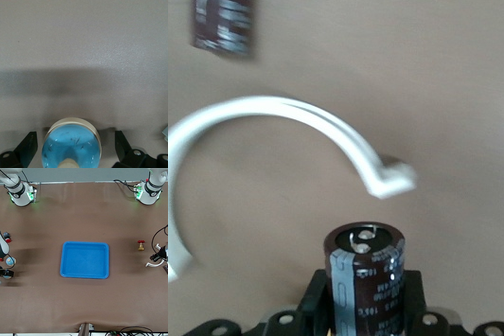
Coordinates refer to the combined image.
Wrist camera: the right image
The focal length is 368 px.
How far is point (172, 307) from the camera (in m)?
0.283
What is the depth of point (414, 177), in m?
0.261
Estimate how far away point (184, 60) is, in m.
0.228
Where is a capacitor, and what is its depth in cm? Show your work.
Position in the image: (365, 289)
Opposite edges: (330, 292), (402, 292)
Span in the image = 402 − 330 = 72 px
True span ≈ 2.6 cm
Distance from the camera = focal length × true span / span in the image = 368 × 2.6 / 72 = 13.3 cm
